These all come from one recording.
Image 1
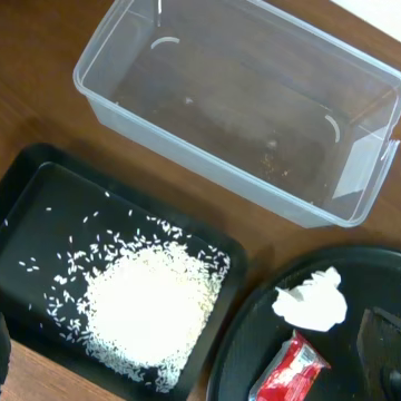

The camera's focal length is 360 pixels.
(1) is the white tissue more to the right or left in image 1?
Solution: Right.
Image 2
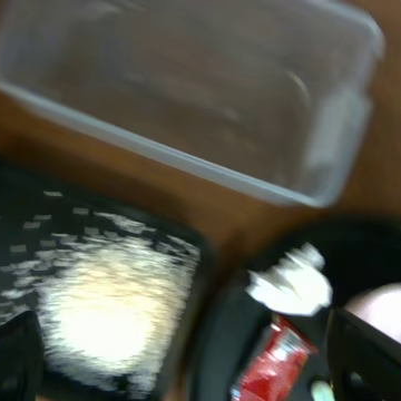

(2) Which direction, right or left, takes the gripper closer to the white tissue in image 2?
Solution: Right.
